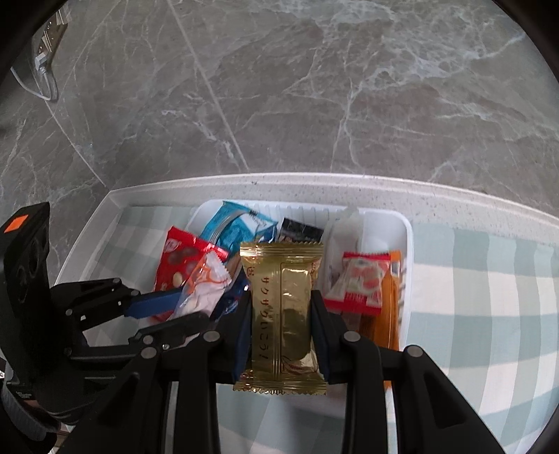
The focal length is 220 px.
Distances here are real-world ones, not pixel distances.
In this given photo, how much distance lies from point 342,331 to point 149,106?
30.1cm

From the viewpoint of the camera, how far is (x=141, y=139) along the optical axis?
0.246 m

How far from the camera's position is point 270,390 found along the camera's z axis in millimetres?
90

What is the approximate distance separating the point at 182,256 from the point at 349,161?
0.633 feet

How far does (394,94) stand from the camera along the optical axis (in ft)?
0.397

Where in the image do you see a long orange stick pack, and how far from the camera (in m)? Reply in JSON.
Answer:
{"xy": [387, 314], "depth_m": 0.140}

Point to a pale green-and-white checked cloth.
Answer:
(489, 314)

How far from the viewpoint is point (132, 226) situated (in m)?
0.377

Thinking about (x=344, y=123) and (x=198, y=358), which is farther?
(x=344, y=123)

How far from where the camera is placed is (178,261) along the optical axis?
0.645 ft

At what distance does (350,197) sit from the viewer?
8.47 inches

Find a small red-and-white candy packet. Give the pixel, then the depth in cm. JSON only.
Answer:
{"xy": [360, 283], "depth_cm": 15.3}

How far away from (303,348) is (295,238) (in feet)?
0.434

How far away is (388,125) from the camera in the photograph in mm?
147

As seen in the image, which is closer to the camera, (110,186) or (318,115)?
(318,115)

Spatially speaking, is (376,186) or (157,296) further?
(376,186)

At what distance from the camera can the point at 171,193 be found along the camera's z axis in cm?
32.6

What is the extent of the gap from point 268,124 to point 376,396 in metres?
0.217

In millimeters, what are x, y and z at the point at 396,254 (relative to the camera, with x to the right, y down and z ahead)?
(108, 12, 179)

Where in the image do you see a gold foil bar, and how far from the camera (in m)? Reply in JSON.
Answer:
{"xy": [283, 307], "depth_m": 0.106}

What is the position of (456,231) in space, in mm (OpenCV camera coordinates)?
(202, -11, 185)
